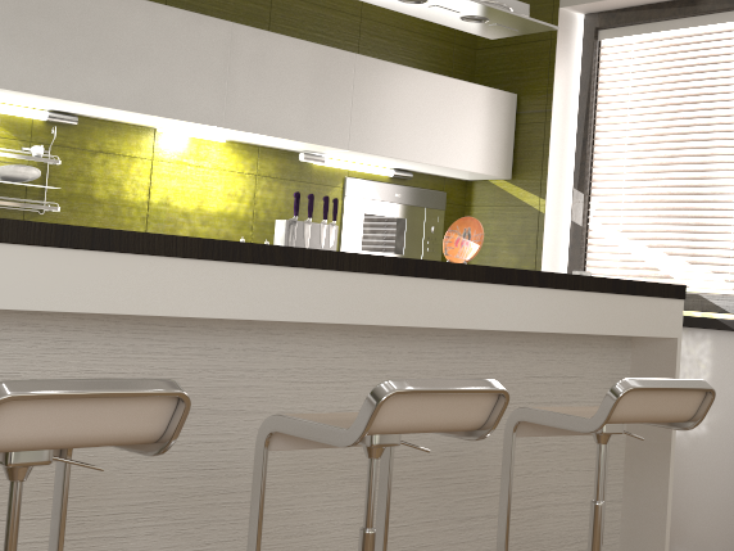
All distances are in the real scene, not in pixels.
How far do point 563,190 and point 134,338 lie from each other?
3136 mm

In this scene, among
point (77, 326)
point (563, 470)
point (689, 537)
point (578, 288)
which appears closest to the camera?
point (77, 326)

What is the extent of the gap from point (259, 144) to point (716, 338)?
2.15 metres

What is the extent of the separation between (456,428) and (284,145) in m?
2.65

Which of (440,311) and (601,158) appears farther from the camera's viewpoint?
(601,158)

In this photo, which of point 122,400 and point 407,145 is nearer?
point 122,400

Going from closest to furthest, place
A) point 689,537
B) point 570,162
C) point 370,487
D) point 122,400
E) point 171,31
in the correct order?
point 122,400 → point 370,487 → point 171,31 → point 689,537 → point 570,162

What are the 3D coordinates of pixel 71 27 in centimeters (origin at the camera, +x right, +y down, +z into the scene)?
(-107, -90, 415)

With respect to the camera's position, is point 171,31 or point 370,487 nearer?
point 370,487

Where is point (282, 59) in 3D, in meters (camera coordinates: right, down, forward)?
(-0.35, -0.90, 4.75)

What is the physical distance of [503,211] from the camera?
18.8ft

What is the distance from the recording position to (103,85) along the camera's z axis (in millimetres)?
4244

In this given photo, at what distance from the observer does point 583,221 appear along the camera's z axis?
18.2ft

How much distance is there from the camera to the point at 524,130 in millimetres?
5649

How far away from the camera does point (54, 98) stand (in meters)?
4.12

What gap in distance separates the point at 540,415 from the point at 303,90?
2.19 meters

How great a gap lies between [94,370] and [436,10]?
1712 mm

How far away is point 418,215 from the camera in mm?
5716

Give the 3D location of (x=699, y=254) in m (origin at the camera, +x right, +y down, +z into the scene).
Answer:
(1.50, -0.09, 5.05)

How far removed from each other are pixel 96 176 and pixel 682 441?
2.68 metres

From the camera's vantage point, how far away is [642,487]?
4.21m

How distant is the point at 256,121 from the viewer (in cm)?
468

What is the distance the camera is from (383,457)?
9.59ft
